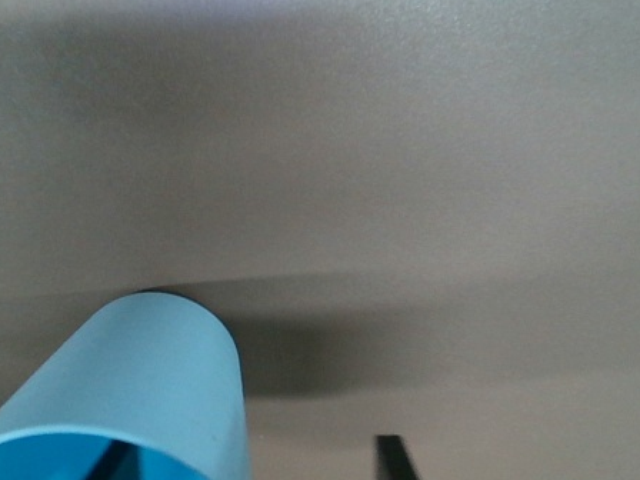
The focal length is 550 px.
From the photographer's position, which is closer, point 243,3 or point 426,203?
point 243,3

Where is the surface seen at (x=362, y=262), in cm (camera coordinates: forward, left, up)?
(18.8, -1.4, -0.8)

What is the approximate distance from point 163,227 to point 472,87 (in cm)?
10.6

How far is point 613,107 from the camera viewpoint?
6.82 inches

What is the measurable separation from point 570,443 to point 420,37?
0.168 m

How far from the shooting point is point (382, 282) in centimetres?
19.1

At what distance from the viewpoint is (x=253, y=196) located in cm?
17.7

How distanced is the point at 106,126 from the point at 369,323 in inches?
4.30

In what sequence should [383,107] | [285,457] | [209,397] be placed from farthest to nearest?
[285,457], [383,107], [209,397]

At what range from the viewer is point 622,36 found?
0.166 meters

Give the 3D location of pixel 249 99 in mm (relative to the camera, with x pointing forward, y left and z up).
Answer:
(166, 21, 42)

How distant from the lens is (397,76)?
0.166m

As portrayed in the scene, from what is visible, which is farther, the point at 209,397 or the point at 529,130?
the point at 529,130

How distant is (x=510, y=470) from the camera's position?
0.743ft

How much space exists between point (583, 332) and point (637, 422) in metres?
0.052

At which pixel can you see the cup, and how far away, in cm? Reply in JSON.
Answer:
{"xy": [142, 382], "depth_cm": 13.4}

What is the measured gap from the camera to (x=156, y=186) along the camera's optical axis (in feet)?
0.572

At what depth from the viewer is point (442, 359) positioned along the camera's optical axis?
8.04 inches
